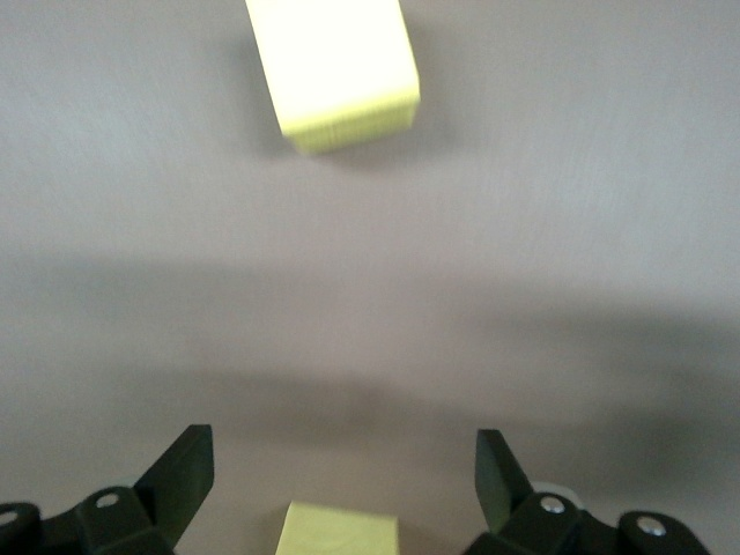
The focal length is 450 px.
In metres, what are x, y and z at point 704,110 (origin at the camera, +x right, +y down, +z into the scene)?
(0.172, -0.089, 0.231)

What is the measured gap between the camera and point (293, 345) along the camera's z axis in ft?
0.817

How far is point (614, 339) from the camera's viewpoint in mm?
246

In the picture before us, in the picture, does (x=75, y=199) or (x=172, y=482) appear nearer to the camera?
(x=172, y=482)

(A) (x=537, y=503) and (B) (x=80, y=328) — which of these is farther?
(B) (x=80, y=328)

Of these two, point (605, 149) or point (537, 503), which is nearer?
point (537, 503)

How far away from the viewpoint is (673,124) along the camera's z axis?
0.232m

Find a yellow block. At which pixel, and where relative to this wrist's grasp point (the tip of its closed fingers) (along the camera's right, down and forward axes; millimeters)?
[338,531], offset (-9, 76, 83)

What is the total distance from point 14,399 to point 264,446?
147 mm

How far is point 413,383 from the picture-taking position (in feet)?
0.820

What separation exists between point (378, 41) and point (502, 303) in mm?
145

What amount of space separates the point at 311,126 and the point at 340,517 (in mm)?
212

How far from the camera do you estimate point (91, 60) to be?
0.233 meters

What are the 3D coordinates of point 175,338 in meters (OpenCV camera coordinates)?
(-0.111, 0.031, 0.250)

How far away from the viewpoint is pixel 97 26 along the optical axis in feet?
0.758

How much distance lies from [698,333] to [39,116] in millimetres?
376

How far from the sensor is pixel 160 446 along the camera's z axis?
0.847 feet

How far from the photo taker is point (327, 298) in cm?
24.6
